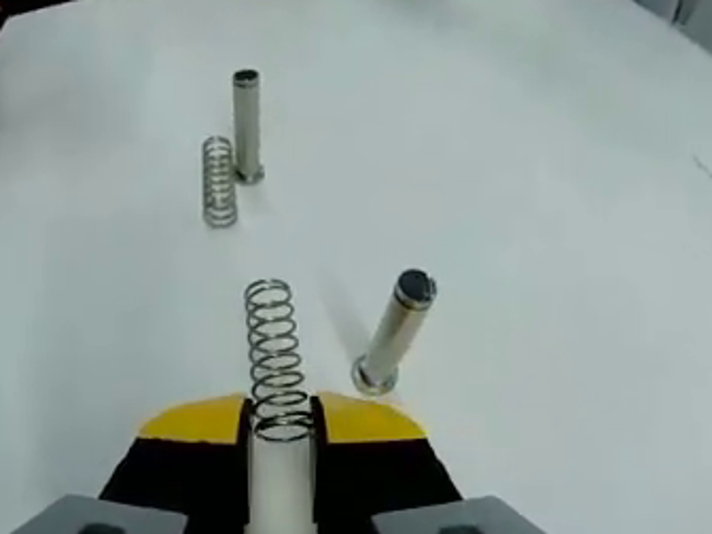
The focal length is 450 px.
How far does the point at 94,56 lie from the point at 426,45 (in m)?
0.29

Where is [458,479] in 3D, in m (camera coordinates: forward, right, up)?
(0.143, 0.039, -0.075)

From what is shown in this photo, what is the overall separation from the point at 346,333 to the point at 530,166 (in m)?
0.17

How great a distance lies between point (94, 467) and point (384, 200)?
17.6 centimetres

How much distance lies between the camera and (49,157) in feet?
0.68

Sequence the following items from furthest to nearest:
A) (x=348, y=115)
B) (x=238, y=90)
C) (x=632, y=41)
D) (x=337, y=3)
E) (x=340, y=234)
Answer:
(x=632, y=41)
(x=337, y=3)
(x=348, y=115)
(x=340, y=234)
(x=238, y=90)

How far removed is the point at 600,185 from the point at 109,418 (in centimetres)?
30.2

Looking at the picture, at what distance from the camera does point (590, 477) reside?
0.481 ft

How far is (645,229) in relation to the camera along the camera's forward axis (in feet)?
0.81

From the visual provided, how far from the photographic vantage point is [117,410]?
136 mm

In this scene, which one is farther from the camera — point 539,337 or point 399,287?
point 539,337

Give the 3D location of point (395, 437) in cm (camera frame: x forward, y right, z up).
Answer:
(9.0, 0.9, -3.6)

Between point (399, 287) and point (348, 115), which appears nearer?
point (399, 287)

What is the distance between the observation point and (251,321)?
0.17 meters

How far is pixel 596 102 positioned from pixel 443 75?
0.517 ft

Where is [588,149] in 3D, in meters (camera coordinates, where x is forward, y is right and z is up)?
(0.294, 0.176, 0.078)

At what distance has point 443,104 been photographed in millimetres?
297

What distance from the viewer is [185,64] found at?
0.29 m

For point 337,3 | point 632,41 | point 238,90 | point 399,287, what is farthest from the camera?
point 632,41

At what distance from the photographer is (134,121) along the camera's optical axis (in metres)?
0.24

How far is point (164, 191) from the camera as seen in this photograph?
0.20 m

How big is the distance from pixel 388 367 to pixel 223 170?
0.12 meters
